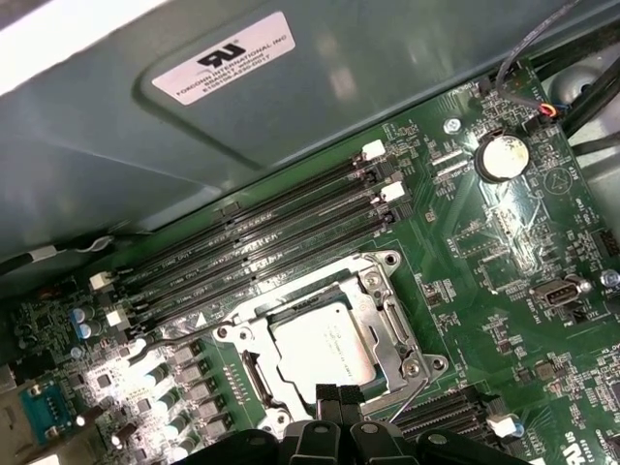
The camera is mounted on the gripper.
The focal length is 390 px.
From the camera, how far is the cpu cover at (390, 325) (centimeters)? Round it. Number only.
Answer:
18
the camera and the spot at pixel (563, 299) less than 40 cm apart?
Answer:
yes
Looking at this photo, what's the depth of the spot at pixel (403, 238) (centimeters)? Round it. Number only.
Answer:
19
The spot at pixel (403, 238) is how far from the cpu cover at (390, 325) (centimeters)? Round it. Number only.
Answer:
4
